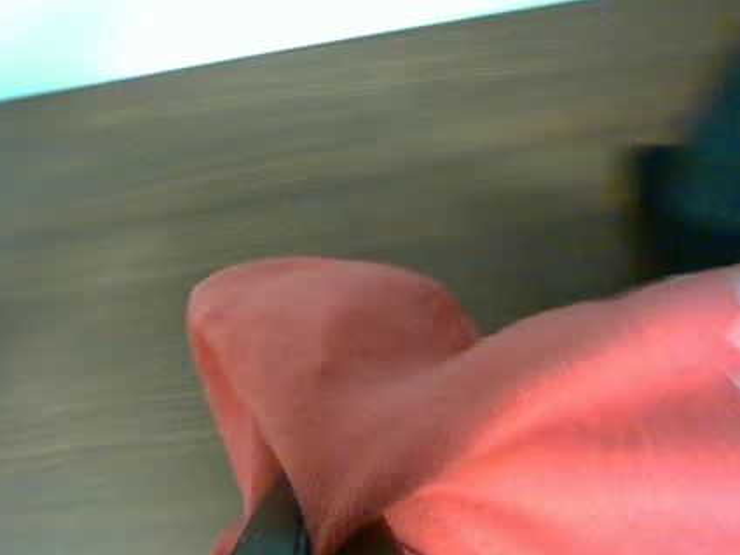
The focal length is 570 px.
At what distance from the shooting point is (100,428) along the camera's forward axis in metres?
0.303

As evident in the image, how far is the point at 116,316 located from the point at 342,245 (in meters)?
0.141

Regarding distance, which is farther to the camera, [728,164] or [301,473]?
[728,164]

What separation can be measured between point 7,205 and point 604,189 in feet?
1.215

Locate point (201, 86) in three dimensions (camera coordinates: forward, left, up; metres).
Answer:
(0.370, 0.113, 0.128)

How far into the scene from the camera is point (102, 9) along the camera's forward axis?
0.320m

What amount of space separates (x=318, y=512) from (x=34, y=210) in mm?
351

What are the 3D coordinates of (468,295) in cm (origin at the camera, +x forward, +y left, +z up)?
(32.4, -5.4, -1.0)

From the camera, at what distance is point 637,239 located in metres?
0.334

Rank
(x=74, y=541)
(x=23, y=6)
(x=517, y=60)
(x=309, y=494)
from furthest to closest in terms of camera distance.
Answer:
(x=517, y=60)
(x=23, y=6)
(x=74, y=541)
(x=309, y=494)

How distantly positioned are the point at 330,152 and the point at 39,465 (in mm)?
248

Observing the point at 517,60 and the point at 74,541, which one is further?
the point at 517,60

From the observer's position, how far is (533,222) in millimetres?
338

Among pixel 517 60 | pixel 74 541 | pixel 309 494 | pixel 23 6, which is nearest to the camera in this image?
pixel 309 494

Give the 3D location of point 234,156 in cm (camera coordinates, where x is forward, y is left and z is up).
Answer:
(35.4, 8.6, 7.7)

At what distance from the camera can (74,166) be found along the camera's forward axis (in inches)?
13.92

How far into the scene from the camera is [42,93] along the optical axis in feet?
1.220

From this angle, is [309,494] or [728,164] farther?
[728,164]

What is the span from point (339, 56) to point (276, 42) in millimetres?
43

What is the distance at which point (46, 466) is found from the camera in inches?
11.67

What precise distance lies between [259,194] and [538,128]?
175 mm

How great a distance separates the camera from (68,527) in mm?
287

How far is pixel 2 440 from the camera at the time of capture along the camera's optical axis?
301mm
